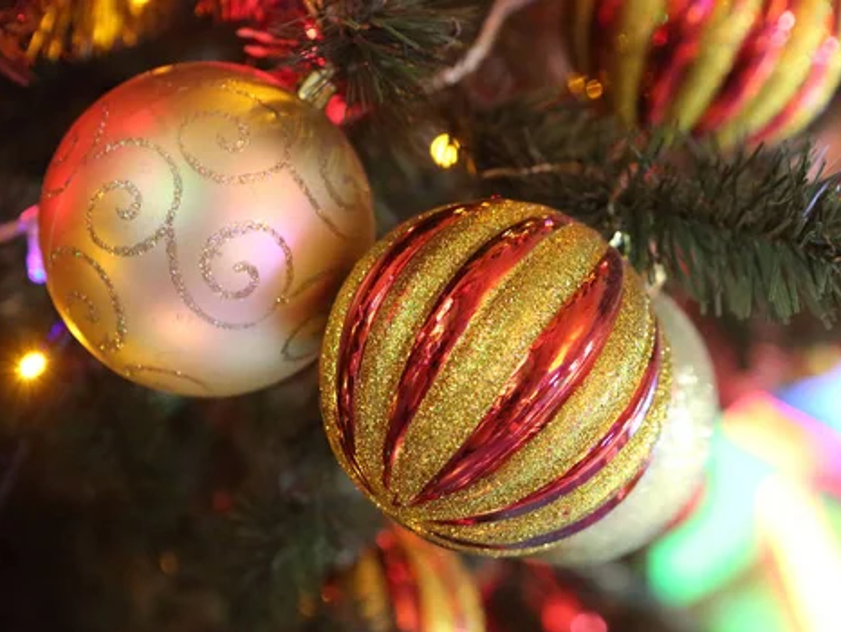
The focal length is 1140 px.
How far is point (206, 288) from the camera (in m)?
0.267
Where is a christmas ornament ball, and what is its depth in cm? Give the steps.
Position in the image: (493, 378)
Endpoints: (443, 208), (544, 548)
Apparent size = √((544 − 443)² + (548 − 208)²) = 355 px
Real size ≈ 7.9 cm
Distance from the camera = focal length × real size ÷ apparent size = 1140 × 7.9 ÷ 355 = 25.4 cm
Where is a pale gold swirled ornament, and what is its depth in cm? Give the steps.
Position in the image: (203, 226)
Endpoints: (148, 385), (257, 74)
Apparent size = √((257 − 148)² + (385 − 74)²) = 330 px
Real size ≈ 7.8 cm
Distance from the camera = focal length × real size ÷ apparent size = 1140 × 7.8 ÷ 330 = 26.9 cm
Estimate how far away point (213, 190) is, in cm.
26.3
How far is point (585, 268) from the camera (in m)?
0.255
